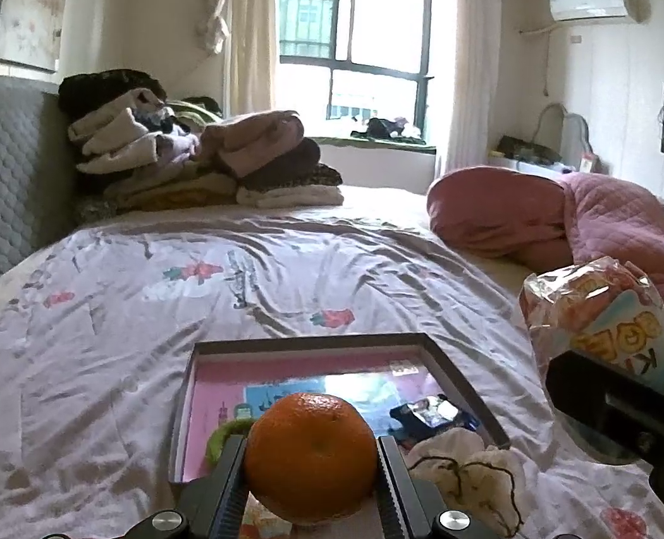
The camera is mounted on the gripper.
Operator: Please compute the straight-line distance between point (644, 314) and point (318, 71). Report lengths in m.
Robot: ~3.716 metres
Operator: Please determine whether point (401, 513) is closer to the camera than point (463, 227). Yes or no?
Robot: yes
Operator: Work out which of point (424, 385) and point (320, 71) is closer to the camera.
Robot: point (424, 385)
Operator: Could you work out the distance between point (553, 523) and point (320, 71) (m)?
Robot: ~3.696 metres
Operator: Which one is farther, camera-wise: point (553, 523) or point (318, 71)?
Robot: point (318, 71)
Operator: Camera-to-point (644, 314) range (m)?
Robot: ~0.089 metres
